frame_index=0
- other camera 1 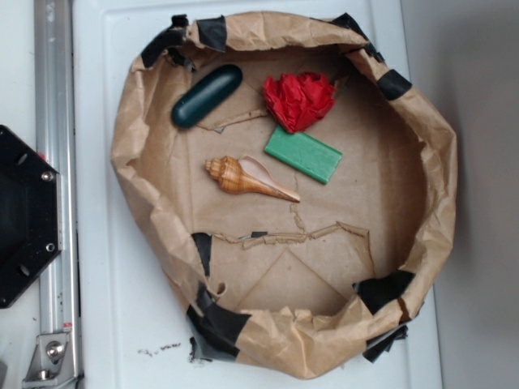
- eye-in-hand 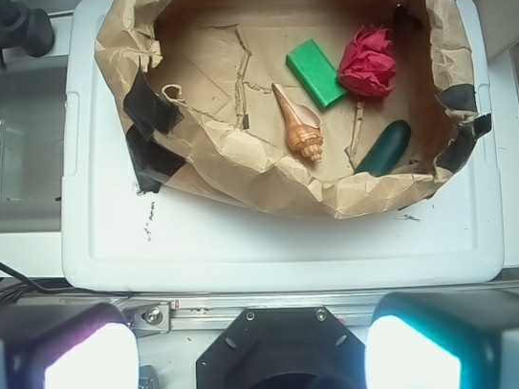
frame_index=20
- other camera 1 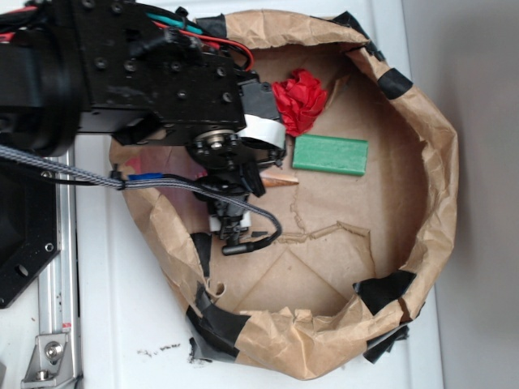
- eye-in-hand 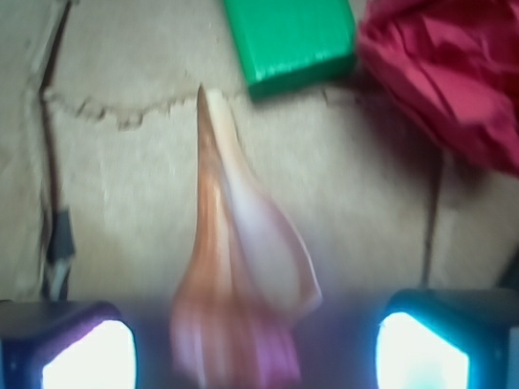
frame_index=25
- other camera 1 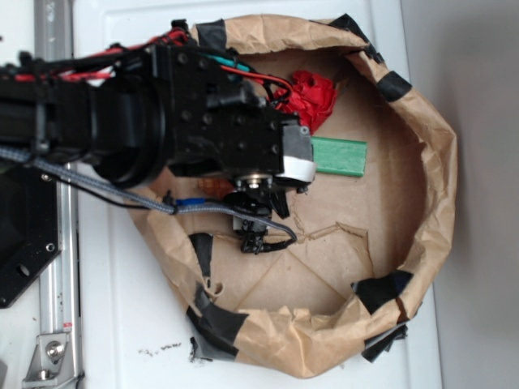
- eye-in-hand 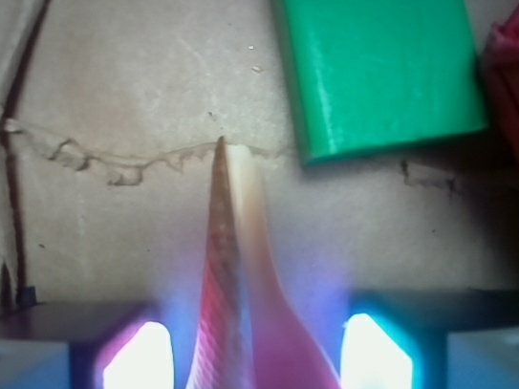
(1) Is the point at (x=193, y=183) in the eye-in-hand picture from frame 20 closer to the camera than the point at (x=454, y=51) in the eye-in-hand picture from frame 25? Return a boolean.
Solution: False
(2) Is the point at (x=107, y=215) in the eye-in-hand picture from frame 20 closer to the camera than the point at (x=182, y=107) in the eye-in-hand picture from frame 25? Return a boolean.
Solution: False
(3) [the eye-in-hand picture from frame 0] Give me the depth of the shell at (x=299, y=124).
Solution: Approx. 27.7cm
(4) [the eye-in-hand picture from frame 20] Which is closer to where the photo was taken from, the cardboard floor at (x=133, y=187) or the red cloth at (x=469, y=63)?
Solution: The red cloth
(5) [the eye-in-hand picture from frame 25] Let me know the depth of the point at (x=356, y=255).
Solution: Approx. 6.2cm
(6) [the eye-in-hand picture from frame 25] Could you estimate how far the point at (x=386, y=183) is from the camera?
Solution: Approx. 6.3cm
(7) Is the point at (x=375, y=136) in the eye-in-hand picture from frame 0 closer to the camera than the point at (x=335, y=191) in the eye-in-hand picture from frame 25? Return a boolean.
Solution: False
